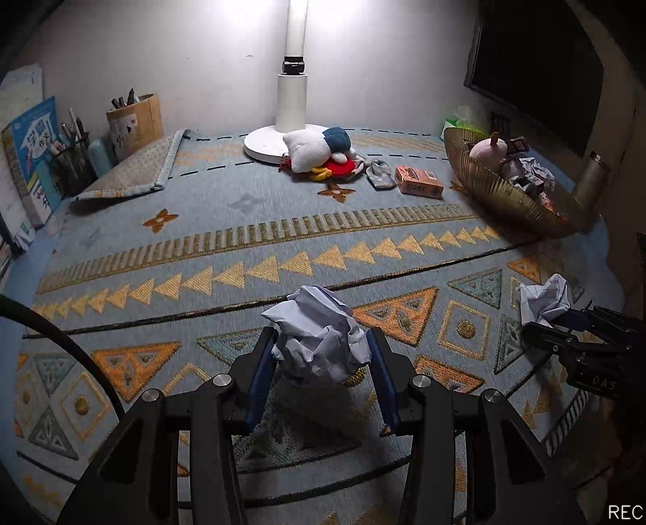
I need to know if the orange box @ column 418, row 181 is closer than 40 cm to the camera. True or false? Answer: true
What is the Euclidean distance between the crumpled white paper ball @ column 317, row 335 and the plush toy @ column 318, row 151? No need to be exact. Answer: 23 cm
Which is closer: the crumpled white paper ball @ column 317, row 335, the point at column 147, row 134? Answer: the crumpled white paper ball @ column 317, row 335
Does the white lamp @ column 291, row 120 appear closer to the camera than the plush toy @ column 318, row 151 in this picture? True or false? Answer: false
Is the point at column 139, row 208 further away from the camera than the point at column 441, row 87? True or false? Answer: false
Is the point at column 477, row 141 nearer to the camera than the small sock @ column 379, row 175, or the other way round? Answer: the small sock @ column 379, row 175
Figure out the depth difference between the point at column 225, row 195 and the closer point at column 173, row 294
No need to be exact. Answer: 9 cm
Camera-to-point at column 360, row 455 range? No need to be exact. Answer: 11 cm
